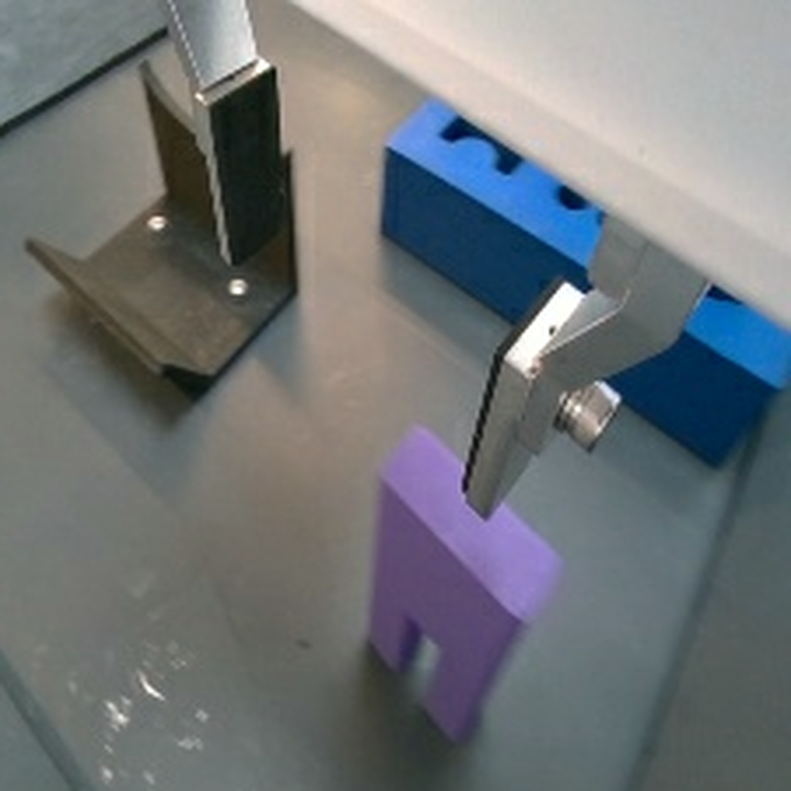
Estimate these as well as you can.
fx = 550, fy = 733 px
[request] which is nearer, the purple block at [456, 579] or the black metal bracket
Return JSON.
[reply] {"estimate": "purple block"}
